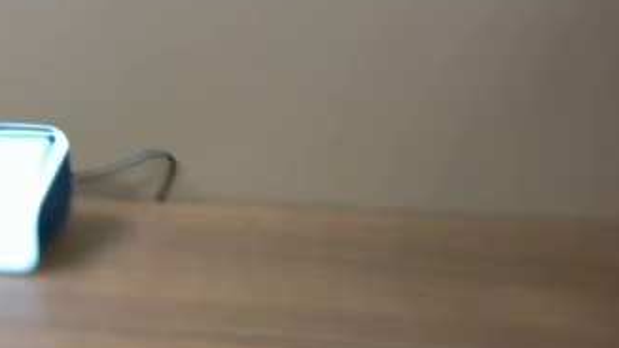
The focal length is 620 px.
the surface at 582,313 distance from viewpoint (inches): 19.3
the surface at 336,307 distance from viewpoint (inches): 18.5
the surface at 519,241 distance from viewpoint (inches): 23.6
